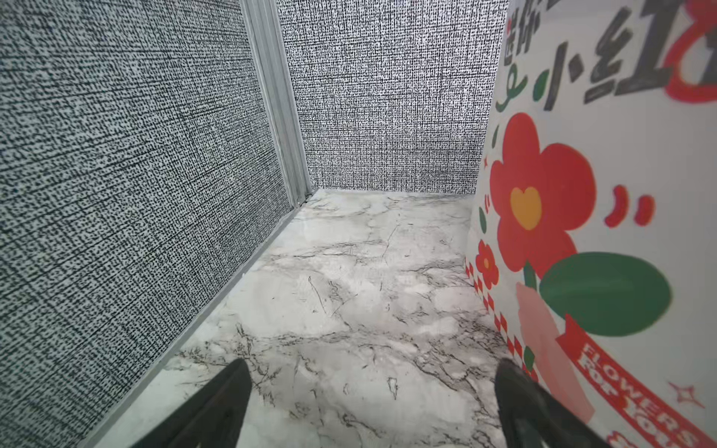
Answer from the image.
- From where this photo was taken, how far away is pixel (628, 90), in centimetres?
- about 9.8cm
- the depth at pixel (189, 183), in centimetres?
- about 32.6cm
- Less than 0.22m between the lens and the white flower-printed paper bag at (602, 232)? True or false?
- true
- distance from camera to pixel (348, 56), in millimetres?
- about 431mm
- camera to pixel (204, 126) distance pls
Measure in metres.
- about 0.343m
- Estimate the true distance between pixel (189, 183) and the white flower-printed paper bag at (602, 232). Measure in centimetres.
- about 40.5cm
